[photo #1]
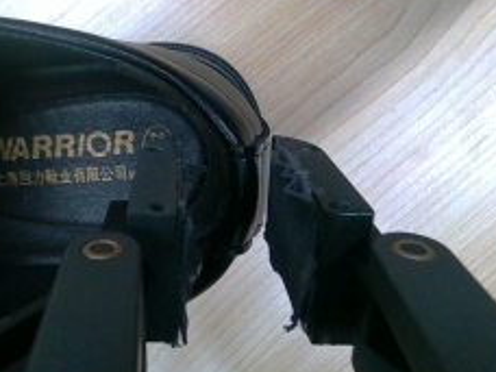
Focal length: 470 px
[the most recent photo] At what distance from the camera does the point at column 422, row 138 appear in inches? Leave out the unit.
8.4
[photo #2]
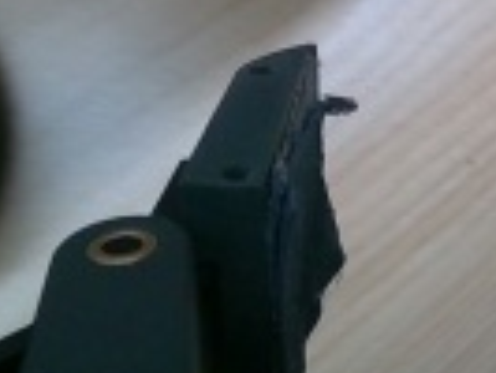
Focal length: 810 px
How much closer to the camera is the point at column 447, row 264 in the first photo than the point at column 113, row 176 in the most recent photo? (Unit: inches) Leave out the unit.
4.5
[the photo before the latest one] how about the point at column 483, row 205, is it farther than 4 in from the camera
yes
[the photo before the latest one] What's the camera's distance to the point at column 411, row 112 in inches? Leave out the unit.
8.2
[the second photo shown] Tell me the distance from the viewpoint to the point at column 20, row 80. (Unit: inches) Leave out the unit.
7.6
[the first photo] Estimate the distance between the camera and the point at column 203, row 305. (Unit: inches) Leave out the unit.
8.3
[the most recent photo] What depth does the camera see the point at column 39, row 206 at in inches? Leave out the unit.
7.4
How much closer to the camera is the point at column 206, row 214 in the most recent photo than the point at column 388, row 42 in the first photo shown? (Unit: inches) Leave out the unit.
4.8
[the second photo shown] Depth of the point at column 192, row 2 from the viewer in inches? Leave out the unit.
7.7
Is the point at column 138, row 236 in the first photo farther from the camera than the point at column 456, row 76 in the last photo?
no
